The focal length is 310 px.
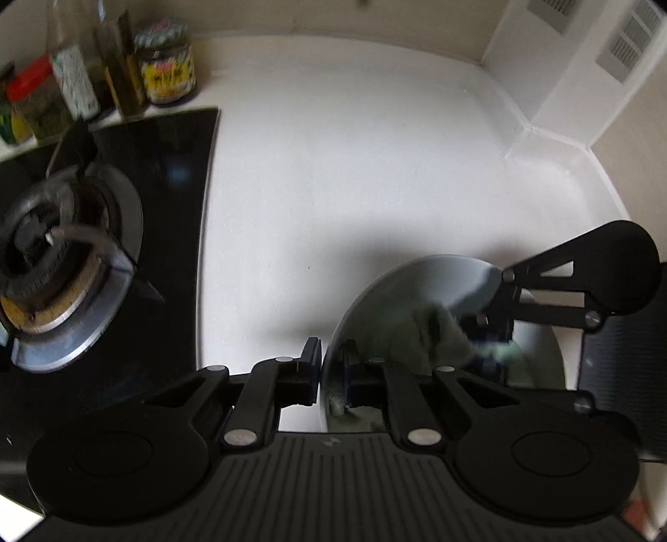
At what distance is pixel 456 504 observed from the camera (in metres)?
0.039

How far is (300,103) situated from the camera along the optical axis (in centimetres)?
32.5

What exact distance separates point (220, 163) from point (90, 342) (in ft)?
0.670

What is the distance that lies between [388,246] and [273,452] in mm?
244

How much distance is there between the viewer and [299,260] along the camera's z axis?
26.2 centimetres

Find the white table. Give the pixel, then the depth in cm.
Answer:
[355,175], 30.3 cm

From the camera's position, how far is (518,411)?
0.063 m

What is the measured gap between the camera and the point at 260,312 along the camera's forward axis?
0.792ft

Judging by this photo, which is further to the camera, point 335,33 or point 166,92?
point 335,33

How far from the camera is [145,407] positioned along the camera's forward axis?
6.4 centimetres

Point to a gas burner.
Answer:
[61,259]

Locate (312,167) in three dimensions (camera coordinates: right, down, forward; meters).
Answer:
(-0.021, -0.102, 0.296)

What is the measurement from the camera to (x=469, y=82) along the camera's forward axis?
406mm

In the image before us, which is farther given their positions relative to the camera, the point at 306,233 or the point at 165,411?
the point at 306,233

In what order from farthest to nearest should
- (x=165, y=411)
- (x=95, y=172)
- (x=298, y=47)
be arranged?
(x=298, y=47), (x=95, y=172), (x=165, y=411)

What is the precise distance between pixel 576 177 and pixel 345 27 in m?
0.445

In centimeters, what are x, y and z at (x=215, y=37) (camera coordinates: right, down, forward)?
(-17.7, -34.8, 34.4)

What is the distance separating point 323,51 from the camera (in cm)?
37.1

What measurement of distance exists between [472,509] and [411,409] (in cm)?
3.4
